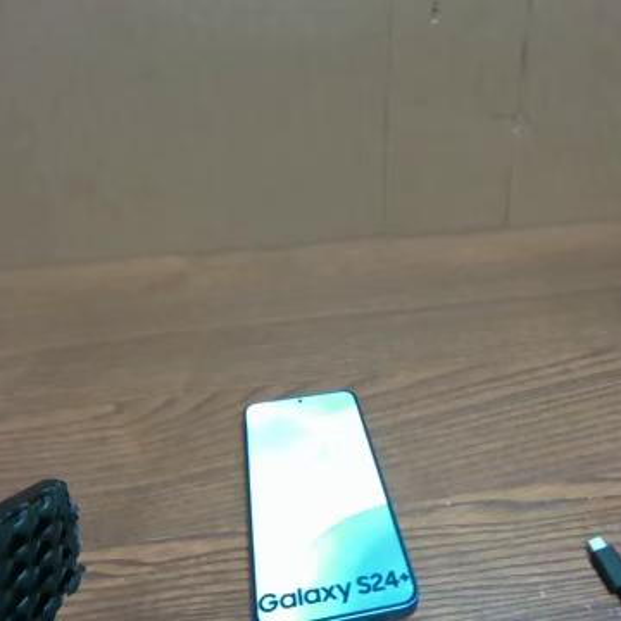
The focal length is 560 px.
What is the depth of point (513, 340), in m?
0.456
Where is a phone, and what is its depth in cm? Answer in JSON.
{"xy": [332, 563], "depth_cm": 27.6}
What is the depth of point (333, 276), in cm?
56.3
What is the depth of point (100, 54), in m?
0.522
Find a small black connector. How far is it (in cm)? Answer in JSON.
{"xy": [611, 568], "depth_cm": 27.3}
